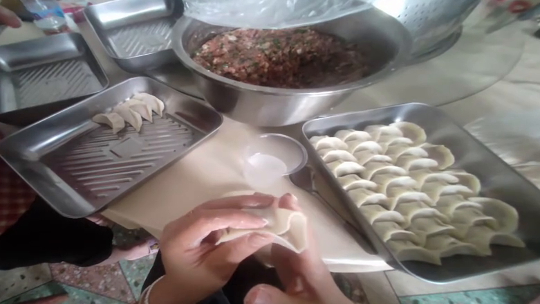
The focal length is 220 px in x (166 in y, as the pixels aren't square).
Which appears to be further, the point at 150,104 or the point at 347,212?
the point at 150,104

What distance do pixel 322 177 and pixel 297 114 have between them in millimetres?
121

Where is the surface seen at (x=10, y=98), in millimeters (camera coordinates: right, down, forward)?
(-433, -129, 284)

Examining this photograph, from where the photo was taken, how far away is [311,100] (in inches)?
12.75

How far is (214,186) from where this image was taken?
27.8cm

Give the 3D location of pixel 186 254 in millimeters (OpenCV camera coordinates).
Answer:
(-53, 89, 124)

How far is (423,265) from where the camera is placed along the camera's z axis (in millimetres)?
264

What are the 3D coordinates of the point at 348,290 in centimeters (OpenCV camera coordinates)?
(31.6, 74.7, 91.6)

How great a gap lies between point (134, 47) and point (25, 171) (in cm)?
35.7

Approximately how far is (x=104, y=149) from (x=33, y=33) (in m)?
0.41

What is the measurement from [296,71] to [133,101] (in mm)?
250

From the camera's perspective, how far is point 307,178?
11.80 inches

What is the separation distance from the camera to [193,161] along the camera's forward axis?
0.963 feet

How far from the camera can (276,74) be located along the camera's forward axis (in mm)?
338

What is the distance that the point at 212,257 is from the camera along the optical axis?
13.2cm

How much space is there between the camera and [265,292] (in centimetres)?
11.8

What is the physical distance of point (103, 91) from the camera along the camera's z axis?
294mm

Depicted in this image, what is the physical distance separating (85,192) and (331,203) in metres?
0.32

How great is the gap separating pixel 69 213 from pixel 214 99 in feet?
0.82
